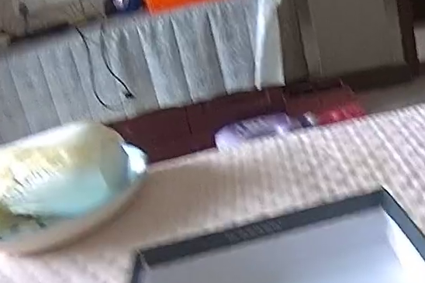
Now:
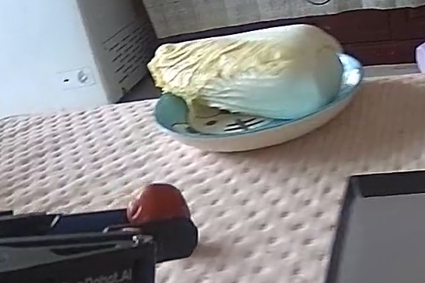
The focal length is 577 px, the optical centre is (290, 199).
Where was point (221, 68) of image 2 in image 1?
[15, 173]
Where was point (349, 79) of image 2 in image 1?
[135, 167]
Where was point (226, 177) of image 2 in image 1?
[31, 274]
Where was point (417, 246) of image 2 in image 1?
out of view
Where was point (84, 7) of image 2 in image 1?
out of view
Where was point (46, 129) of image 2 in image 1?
out of view
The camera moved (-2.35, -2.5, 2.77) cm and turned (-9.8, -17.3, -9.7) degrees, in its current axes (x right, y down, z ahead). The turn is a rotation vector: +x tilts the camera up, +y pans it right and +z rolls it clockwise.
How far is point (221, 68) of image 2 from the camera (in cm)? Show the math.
In image 1: (15, 173)
Lens distortion: too large to triangulate
Depth by eye ≈ 51.1 cm
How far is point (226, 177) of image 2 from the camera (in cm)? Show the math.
In image 1: (31, 274)
Lens distortion: too large to triangulate
Depth by eye ≈ 47.2 cm
